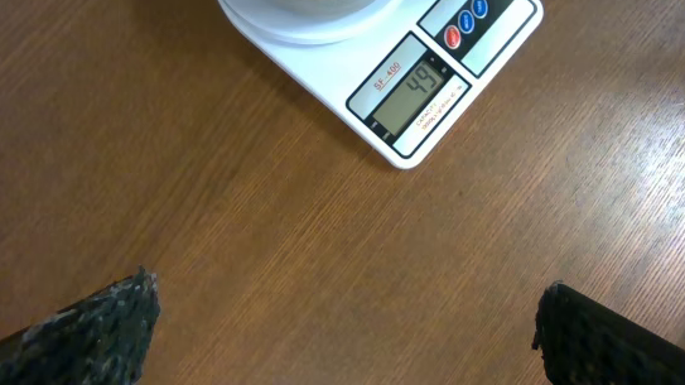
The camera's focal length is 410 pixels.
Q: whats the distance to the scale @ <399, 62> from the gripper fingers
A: 20.6 cm
